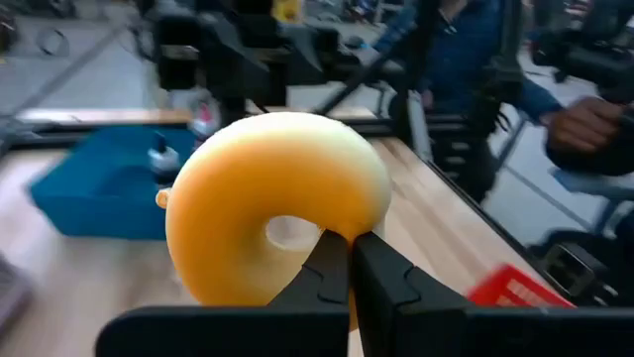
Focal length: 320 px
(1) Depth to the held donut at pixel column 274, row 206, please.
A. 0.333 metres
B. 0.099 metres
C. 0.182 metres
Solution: B
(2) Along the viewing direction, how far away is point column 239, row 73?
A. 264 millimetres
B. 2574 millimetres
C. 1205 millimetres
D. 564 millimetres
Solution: A
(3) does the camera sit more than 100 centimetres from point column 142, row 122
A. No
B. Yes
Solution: A
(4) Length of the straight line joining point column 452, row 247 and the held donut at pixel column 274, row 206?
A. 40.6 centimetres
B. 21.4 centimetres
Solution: A
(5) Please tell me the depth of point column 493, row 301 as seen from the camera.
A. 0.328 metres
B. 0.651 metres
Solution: A
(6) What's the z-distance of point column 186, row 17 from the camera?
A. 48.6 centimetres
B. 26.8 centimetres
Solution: B
